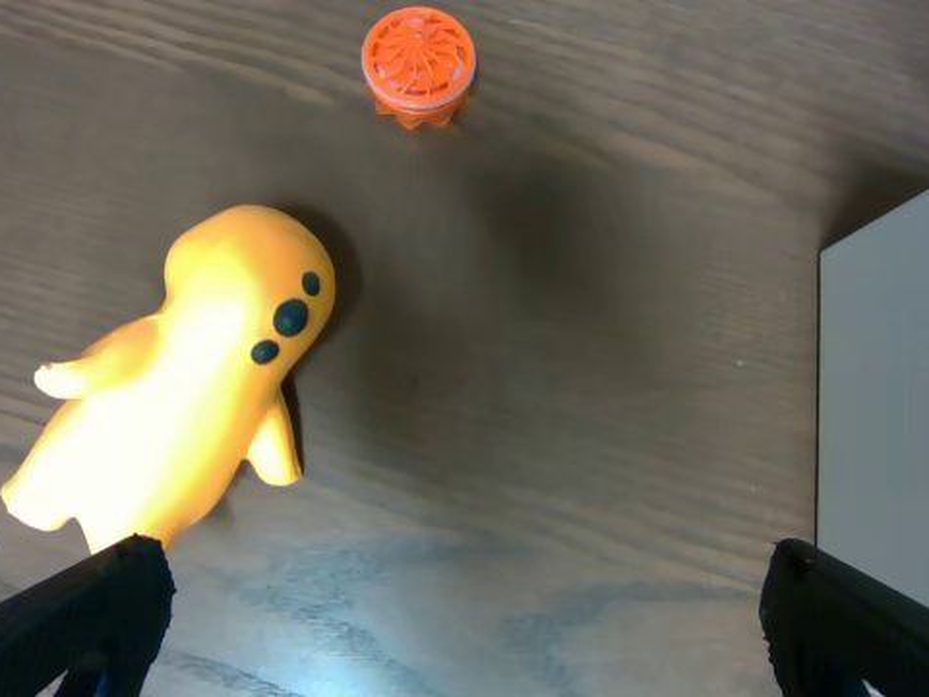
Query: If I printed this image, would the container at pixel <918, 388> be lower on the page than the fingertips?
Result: No
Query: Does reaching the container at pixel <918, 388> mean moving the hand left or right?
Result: Right
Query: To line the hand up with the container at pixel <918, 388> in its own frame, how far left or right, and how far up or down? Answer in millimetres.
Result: 164 mm to the right, then 37 mm down
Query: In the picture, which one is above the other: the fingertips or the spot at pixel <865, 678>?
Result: The fingertips
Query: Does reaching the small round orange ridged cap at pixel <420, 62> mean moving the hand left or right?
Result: Left
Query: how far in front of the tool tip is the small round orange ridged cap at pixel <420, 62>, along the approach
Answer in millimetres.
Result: 240 mm
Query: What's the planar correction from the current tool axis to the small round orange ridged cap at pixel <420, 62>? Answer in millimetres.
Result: 16 mm to the left, then 64 mm up
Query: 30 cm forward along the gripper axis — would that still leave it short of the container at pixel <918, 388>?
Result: No
